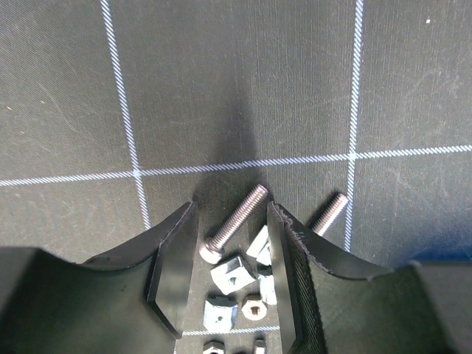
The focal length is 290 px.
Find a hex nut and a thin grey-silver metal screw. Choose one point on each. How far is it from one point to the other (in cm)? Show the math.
Hex nut: pixel (254, 310), depth ≈ 17.2 cm
Thin grey-silver metal screw: pixel (340, 202), depth ≈ 14.9 cm
Offset in the image plane ≈ 7.9 cm
Depth offset = 17.2 − 14.9 = 2.3 cm
Straight-line distance = √(offset in the image plane² + depth offset²) = √(7.9² + 2.3²) = 8.2 cm
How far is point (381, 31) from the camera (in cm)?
12.5
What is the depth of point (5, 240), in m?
0.16
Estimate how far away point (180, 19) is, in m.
0.12
